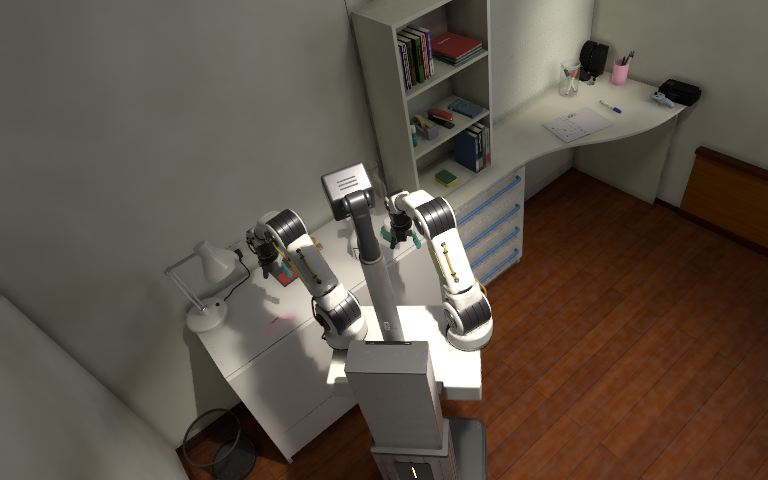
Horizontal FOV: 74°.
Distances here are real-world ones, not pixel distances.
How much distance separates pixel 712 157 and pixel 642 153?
40.1 centimetres

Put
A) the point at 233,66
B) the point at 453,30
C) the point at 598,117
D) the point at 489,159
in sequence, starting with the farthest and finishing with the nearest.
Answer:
the point at 598,117 > the point at 489,159 > the point at 453,30 > the point at 233,66

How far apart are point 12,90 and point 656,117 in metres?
2.665

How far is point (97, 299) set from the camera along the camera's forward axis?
183.0cm

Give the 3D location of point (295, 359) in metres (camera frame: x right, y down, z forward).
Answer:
(-0.349, 0.472, 2.002)

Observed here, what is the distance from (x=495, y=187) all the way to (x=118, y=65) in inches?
64.37

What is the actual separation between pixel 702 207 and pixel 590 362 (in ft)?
3.950

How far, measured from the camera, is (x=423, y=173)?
2.528 meters

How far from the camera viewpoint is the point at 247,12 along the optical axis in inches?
65.37

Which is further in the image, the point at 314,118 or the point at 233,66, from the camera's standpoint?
the point at 314,118

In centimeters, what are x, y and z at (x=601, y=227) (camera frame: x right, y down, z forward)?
(132.9, -7.6, 310.1)

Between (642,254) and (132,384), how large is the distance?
2.700 meters

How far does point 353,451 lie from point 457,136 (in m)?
1.567

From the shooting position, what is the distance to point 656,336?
8.322 feet

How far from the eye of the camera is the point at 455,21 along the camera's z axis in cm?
213.8

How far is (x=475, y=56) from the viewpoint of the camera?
206.4cm

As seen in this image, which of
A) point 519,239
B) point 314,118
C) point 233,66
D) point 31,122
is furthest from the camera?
point 519,239

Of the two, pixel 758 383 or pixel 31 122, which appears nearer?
pixel 31 122

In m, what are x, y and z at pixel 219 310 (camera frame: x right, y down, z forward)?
(-0.663, 0.284, 2.044)

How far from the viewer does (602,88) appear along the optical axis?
9.242 feet

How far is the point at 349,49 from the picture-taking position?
1.969 metres

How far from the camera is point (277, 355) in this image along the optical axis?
1.923 meters

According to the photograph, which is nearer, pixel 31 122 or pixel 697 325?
pixel 31 122
